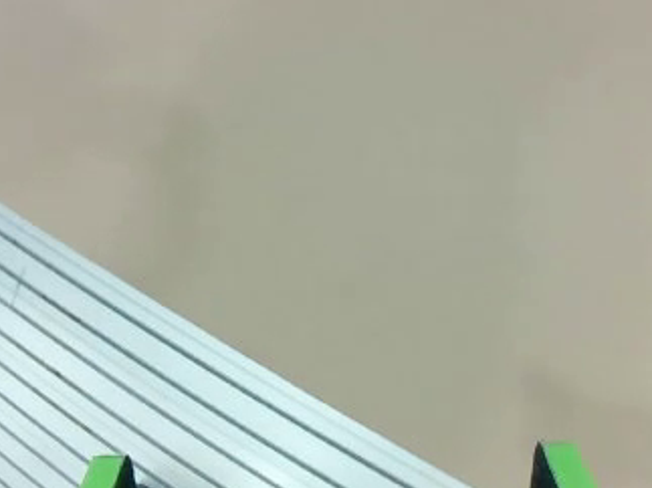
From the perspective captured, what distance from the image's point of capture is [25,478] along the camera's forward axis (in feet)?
2.241

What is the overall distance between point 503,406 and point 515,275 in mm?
73

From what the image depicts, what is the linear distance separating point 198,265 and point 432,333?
151mm

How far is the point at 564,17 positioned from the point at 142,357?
1.461 feet

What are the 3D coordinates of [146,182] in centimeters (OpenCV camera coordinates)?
(-11.6, -4.0, 46.3)

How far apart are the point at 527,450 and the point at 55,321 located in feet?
1.503

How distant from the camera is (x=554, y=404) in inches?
15.10

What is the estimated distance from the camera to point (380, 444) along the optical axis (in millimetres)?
558

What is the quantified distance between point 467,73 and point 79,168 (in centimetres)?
26.4

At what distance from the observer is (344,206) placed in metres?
0.420

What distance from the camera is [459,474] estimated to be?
1.321 ft

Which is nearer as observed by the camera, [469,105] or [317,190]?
[469,105]

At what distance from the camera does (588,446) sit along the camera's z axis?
0.378m

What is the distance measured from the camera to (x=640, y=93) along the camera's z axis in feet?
1.191

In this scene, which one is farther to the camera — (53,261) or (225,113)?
(53,261)

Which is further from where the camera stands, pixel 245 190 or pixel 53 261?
pixel 53 261

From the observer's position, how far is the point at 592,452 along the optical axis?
37.7 cm

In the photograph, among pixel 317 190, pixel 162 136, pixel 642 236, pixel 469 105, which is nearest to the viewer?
pixel 642 236

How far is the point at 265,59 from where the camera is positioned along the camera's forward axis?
1.421 feet

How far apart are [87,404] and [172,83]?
0.341m

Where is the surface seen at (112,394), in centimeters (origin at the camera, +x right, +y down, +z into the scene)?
(-19.4, 13.6, 64.0)

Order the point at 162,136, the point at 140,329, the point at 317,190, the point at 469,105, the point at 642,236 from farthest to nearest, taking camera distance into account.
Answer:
the point at 140,329 > the point at 162,136 > the point at 317,190 > the point at 469,105 > the point at 642,236

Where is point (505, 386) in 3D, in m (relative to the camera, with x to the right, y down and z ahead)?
(0.099, 0.078, 0.392)
